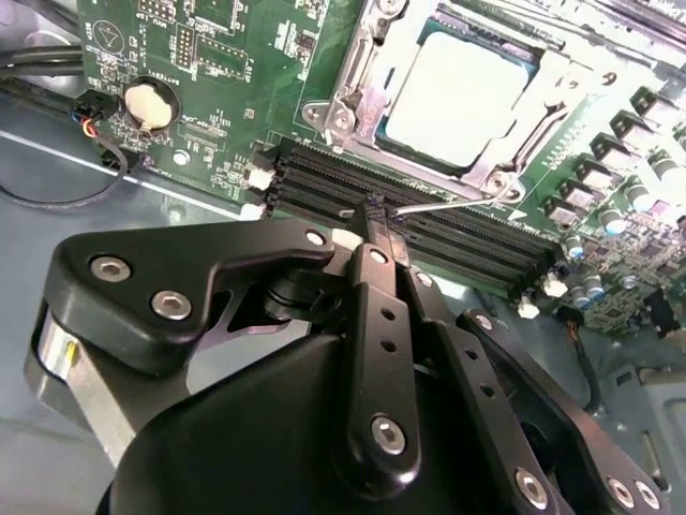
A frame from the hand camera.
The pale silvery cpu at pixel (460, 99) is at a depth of 15 centimeters.
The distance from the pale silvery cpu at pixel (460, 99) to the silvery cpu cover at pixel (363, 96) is 4 centimeters.
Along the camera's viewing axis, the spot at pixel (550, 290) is 20 centimeters out.
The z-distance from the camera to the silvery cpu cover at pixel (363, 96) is 16 centimeters.
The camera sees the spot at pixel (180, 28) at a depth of 16 centimeters.
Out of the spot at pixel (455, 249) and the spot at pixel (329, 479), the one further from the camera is the spot at pixel (455, 249).
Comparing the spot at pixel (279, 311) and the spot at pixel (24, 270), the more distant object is the spot at pixel (24, 270).
